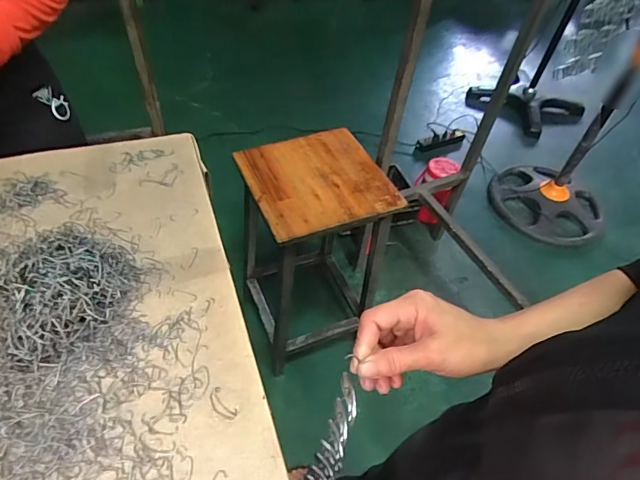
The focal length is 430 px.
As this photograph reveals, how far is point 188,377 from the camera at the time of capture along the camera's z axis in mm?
483

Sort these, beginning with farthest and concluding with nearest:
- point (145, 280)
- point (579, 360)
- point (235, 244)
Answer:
1. point (235, 244)
2. point (145, 280)
3. point (579, 360)

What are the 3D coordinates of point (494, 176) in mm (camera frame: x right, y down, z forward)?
(897, -330, 2225)

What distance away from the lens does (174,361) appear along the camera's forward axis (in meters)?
0.493

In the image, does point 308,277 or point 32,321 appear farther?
point 308,277

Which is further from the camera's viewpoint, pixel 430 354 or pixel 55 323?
pixel 55 323

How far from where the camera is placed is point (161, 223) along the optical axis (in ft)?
2.057

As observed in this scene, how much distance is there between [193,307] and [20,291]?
0.605ft

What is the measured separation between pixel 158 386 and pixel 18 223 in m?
0.338

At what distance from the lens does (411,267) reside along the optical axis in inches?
68.90

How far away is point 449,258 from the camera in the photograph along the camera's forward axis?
5.785 feet

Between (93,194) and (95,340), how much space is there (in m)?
0.252

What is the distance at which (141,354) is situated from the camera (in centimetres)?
49.4

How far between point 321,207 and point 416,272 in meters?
0.935

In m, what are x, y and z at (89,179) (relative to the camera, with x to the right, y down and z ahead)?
(-0.356, -0.093, 0.658)

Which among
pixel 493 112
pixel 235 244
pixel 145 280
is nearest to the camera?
pixel 145 280

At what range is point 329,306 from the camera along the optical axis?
5.212 feet

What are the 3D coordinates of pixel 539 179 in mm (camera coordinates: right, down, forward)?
(1147, -315, 2264)

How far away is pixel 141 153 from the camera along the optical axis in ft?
2.348

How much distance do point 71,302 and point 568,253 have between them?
2018 mm

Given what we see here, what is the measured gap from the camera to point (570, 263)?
1875 millimetres

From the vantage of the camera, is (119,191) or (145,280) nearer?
(145,280)

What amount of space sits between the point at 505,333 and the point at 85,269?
43.7cm
